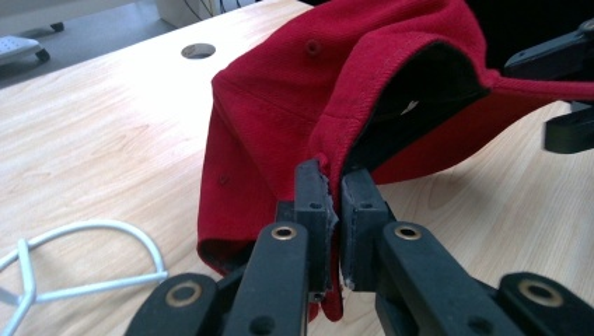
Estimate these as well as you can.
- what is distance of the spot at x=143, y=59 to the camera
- Roughly 16.5 inches.
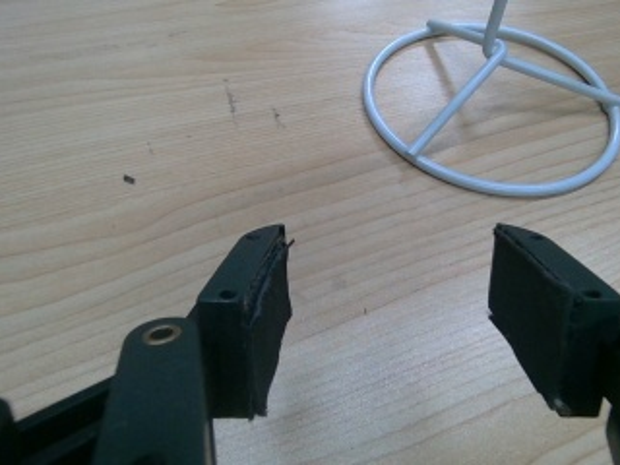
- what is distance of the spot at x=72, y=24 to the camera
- Roughly 10.5 inches.
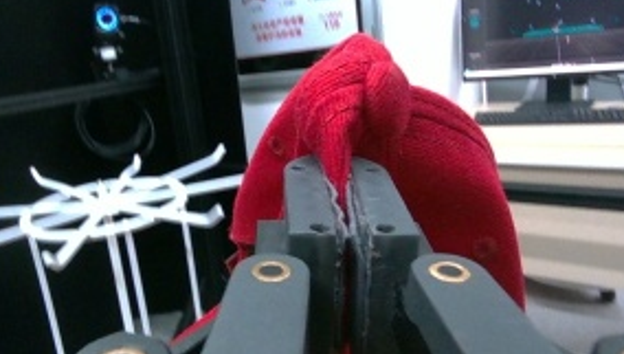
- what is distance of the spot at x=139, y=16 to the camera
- Roughly 60.9 inches.
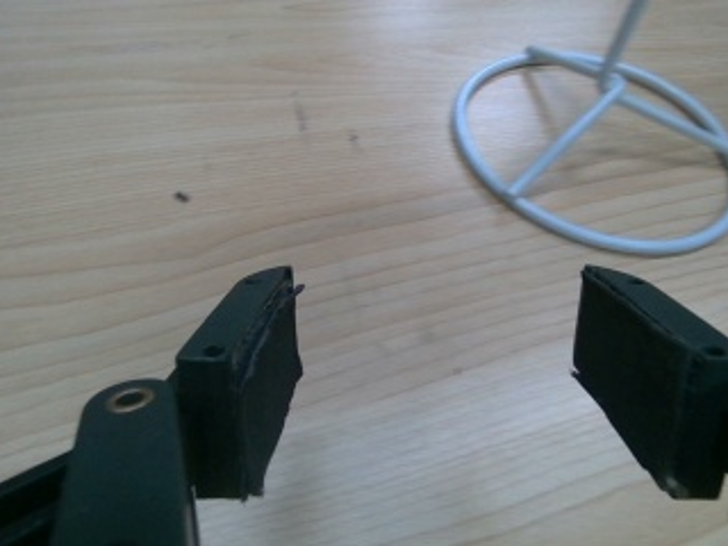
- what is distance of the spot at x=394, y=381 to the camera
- Roughly 6.0 inches.
